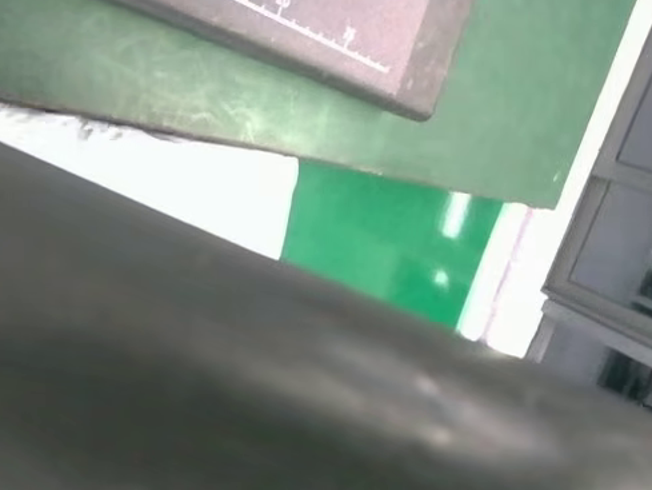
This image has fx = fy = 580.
From where this photo was taken, how far away is the point at <38, 39>? No need to be exact. Answer: 248 mm.
From where this photo was taken, how far away is the point at <144, 50>? No need to be exact. Answer: 284 mm.
From where this photo was taken, how far away is the point at <79, 84>? No need to be exact. Answer: 268 mm.
